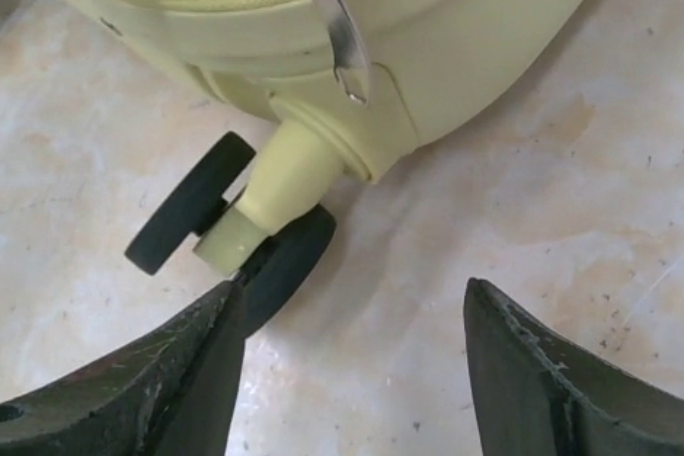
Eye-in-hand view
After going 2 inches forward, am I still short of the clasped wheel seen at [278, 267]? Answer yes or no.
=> no
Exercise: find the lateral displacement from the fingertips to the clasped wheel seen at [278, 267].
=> 1.0 inches to the left.
